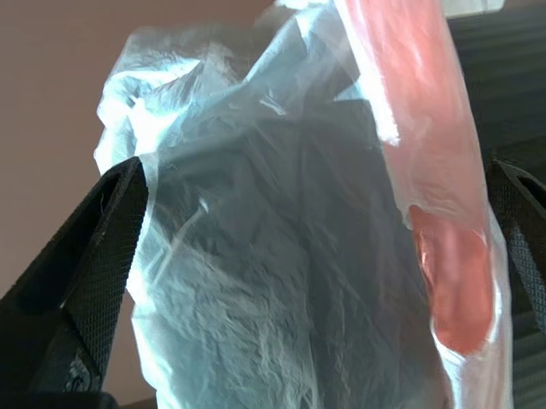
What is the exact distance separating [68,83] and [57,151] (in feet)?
0.332

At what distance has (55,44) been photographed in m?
0.638

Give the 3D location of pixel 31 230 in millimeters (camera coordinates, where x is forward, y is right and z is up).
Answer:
(671, -363, -39)

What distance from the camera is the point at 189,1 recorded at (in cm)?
65.0

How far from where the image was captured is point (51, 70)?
642 mm

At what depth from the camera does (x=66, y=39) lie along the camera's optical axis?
0.638 meters

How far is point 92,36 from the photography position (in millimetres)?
642

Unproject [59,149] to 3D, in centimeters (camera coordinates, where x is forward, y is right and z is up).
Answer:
(66.0, -31.8, 8.2)

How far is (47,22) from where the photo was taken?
2.072 feet

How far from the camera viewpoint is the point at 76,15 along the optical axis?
2.082 feet

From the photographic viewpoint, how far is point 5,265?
2.209 feet

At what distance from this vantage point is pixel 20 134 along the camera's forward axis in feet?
2.131

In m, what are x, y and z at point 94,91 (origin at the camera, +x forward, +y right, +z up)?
(0.653, -0.264, 0.168)
